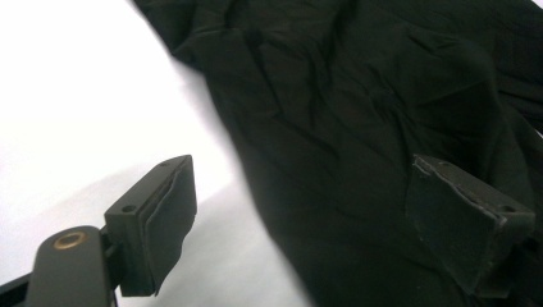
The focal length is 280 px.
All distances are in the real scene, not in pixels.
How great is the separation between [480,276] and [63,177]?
149mm

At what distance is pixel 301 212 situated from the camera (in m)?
0.13

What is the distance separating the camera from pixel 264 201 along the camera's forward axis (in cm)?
13.2

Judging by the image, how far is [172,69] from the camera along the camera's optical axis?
0.509 ft

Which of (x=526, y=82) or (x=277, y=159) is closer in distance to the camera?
(x=277, y=159)

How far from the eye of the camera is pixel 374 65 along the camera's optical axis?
0.18m

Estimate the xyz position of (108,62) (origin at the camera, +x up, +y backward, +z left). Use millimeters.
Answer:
(50, -149, 88)

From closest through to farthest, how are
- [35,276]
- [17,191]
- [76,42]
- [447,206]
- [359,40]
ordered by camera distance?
[35,276]
[447,206]
[17,191]
[76,42]
[359,40]

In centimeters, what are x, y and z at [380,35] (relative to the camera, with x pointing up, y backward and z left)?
(8.2, -19.2, -7.6)

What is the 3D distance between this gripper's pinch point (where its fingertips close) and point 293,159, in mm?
30

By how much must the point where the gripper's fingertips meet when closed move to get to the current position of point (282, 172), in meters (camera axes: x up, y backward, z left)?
(-0.002, -0.026, 0.004)

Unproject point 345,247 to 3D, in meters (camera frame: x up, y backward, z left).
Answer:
(-0.044, -0.129, -0.034)

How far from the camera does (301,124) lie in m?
0.15

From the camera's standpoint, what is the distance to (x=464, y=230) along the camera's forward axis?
0.07 meters

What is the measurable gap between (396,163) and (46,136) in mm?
175

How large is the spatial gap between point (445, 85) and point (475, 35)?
3.77 inches

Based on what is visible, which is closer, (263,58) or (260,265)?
(260,265)

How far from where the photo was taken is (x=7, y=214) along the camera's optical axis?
0.353 ft

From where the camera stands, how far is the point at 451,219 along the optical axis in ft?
0.24

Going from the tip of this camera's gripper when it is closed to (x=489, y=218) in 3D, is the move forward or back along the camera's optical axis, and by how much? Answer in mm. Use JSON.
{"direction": "back", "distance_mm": 52}

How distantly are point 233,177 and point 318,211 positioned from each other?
0.04 m

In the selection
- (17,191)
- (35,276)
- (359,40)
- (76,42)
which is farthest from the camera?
(359,40)

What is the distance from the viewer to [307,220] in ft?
0.43

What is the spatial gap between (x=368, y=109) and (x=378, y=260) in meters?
0.09

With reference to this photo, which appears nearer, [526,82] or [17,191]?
[17,191]

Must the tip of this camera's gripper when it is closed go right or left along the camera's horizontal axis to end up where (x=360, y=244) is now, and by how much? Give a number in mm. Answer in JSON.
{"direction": "right", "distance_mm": 33}

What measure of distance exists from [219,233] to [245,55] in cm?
9.6
